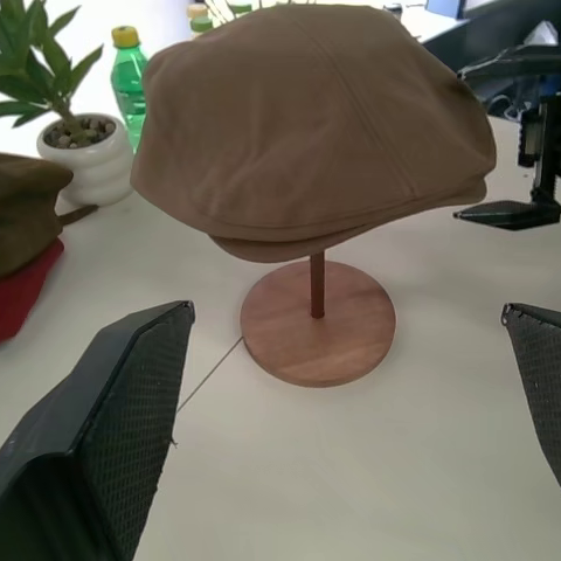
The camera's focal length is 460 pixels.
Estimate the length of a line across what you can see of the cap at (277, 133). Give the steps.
Actual size ≈ 19.4 cm
Opposite edges: (132, 180), (456, 77)
Apparent size = √((456 - 132)² + (180 - 77)²) = 340 px
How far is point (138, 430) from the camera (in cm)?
7.2
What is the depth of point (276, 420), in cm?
35.7
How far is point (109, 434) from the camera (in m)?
0.064
